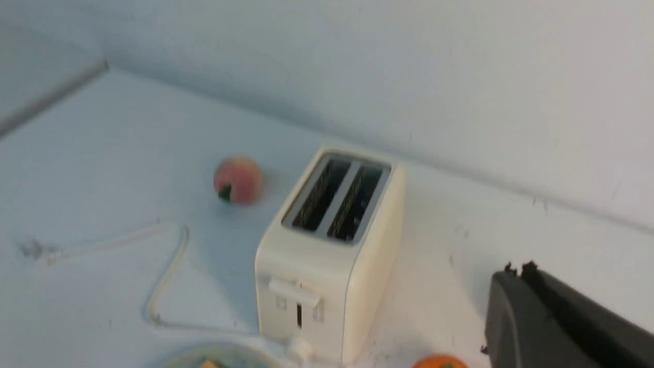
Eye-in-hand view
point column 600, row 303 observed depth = 628 mm
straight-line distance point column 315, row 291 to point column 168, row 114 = 670 mm
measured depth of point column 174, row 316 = 630 mm
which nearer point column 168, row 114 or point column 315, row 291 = point column 315, row 291
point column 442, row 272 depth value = 675 mm
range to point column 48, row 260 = 705 mm
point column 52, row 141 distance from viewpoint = 941 mm
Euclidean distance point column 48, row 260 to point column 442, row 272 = 584 mm
